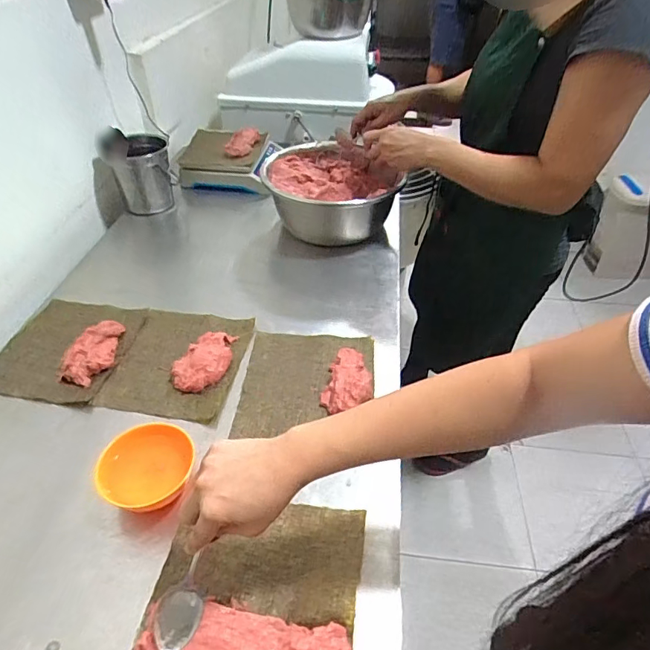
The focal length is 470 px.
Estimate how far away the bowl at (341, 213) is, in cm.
95.6
